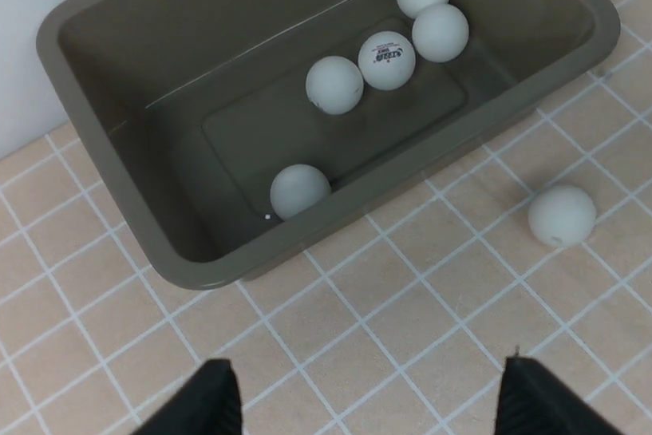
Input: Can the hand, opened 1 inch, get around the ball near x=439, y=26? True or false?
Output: false
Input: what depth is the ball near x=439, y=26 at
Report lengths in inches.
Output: 19.6
